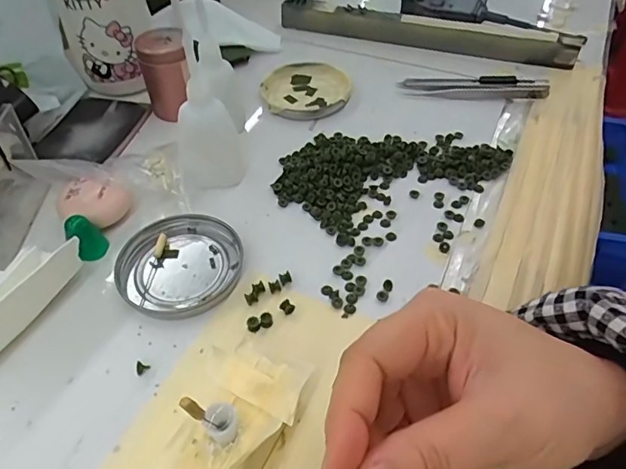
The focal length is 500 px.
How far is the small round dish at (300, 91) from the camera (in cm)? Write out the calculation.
Edge pixels: (260, 91), (351, 91)
Physical size ≈ 8.3 cm
Apparent size = 351 - 260 = 91 px
Distance from the camera = focal length · physical size / apparent size = 500 · 8.3 / 91 = 45.6 cm
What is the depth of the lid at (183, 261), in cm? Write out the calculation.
Edge pixels: (114, 266), (241, 266)
Physical size ≈ 8.3 cm
Apparent size = 241 - 114 = 127 px
Distance from the camera = focal length · physical size / apparent size = 500 · 8.3 / 127 = 32.7 cm
